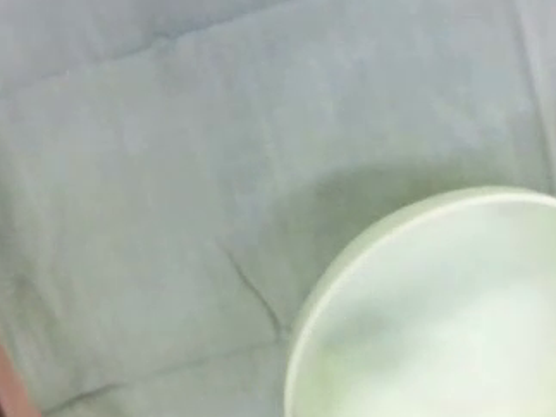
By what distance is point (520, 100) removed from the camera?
8.10 inches

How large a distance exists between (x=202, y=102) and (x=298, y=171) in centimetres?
3.8

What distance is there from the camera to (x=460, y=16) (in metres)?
0.20

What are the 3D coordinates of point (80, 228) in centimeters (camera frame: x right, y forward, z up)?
(-6.3, 19.1, -0.6)

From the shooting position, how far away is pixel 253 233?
201 mm

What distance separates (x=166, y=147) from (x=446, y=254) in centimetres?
9.5

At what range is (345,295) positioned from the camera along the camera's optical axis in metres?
0.20

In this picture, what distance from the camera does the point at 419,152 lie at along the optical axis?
203mm

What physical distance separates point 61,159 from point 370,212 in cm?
10.1

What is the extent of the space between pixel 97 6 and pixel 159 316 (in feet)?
0.33

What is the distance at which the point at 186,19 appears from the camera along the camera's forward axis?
0.18 meters

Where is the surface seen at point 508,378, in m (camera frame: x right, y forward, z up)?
(0.083, 0.208, -0.060)

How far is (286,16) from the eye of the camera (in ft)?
0.60

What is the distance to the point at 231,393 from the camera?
0.22 metres

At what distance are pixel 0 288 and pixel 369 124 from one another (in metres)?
0.13

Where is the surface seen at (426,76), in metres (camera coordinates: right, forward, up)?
(0.048, 0.198, 0.043)

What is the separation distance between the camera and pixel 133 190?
0.626 ft

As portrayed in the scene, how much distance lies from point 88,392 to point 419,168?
13.8cm
